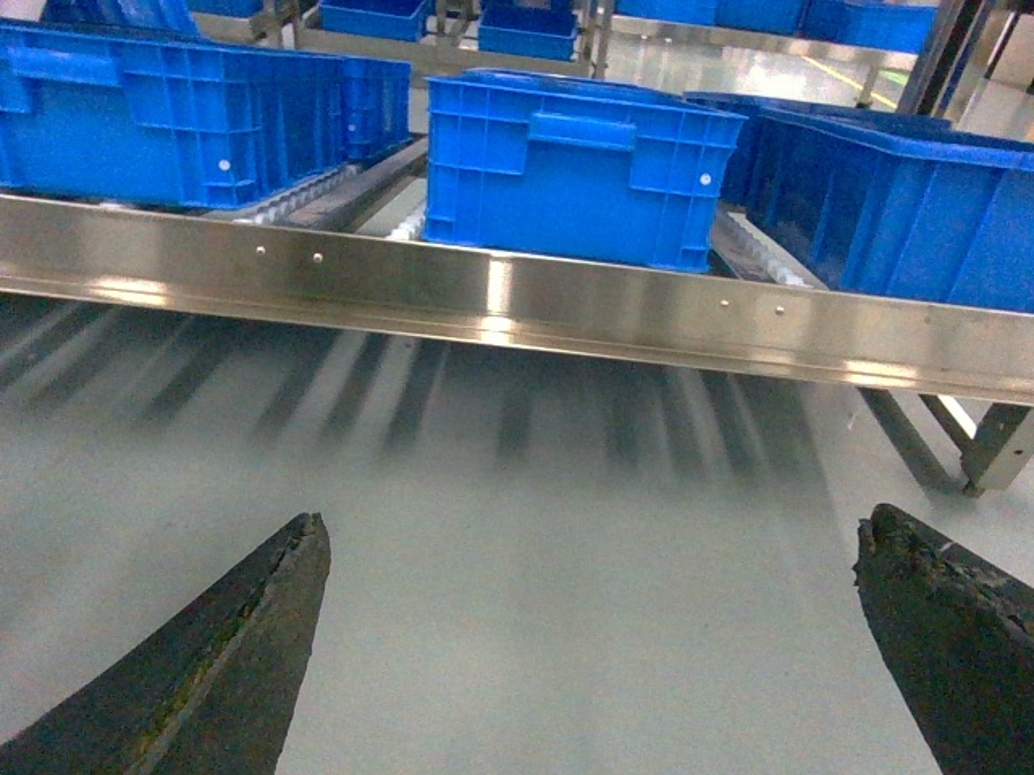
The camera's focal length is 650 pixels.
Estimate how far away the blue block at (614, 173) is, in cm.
65.7
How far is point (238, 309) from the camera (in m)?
0.670
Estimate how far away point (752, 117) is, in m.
1.028
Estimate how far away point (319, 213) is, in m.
0.808
